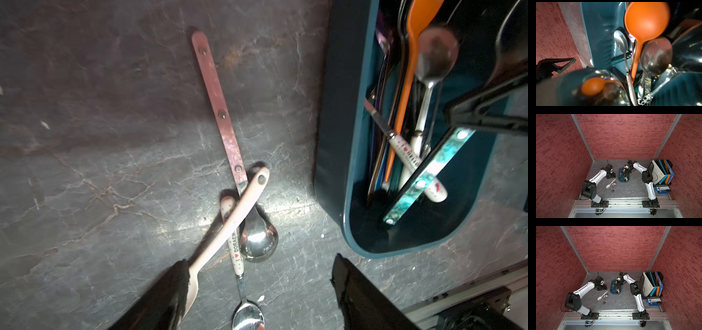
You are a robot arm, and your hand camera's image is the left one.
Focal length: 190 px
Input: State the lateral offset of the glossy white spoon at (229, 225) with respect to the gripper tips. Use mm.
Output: Maybe 30 millimetres left.
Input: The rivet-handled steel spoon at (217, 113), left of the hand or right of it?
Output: My answer: left.
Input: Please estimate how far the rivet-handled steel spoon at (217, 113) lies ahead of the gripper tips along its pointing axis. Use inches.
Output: That'd be 4 inches.
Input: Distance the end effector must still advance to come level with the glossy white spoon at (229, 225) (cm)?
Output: Approx. 6 centimetres.
